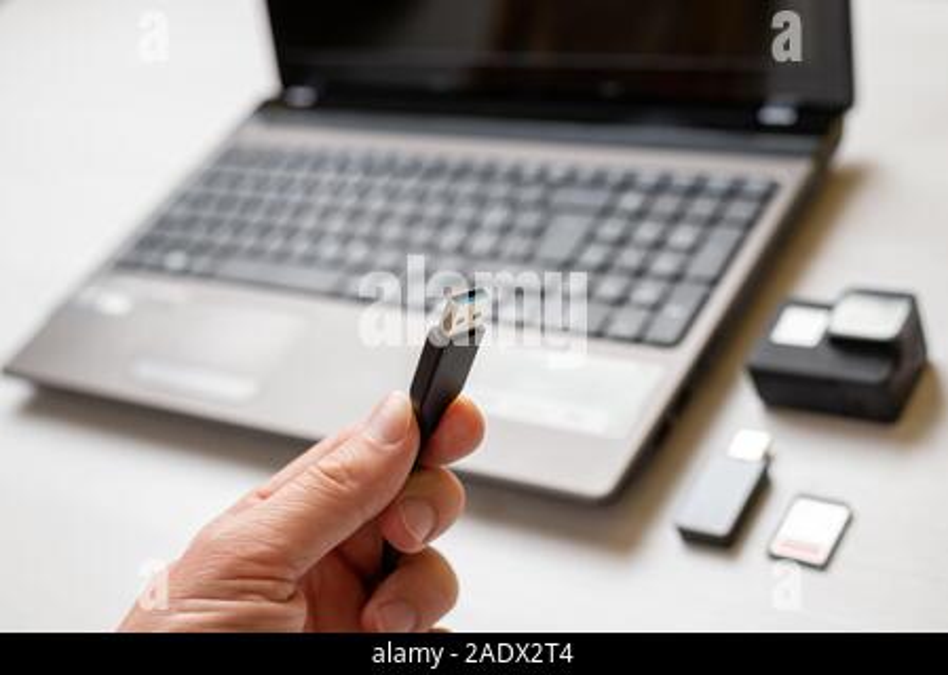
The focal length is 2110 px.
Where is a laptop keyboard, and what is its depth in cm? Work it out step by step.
Location: (459, 228)
Endpoints: (161, 216), (737, 241)
Size in the image = √((737 − 161)² + (241 − 216)²) = 577 px
Physical size ≈ 27.8 cm
Distance from the camera = focal length × physical size / size in the image = 2110 × 27.8 / 577 = 101.7 cm
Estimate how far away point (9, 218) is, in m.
1.20
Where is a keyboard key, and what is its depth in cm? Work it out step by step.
Location: (676, 315)
Endpoints: (653, 342), (699, 285)
Size in the image = √((699 − 653)² + (342 − 285)²) = 73 px
Physical size ≈ 3.2 cm
Distance from the camera = focal length × physical size / size in the image = 2110 × 3.2 / 73 = 92.5 cm
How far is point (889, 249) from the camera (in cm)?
95.4
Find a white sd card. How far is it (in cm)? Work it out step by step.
Location: (811, 532)
Endpoints: (773, 555), (845, 505)
Size in the image = √((845 − 773)² + (555 − 505)²) = 88 px
Physical size ≈ 3.4 cm
Distance from the camera = focal length × physical size / size in the image = 2110 × 3.4 / 88 = 81.5 cm
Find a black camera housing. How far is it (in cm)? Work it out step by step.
Location: (843, 355)
Endpoints: (750, 372), (923, 342)
Size in the image = √((923 − 750)² + (372 − 342)²) = 176 px
Physical size ≈ 7.1 cm
Distance from the camera = focal length × physical size / size in the image = 2110 × 7.1 / 176 = 85.1 cm
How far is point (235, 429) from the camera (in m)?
0.95
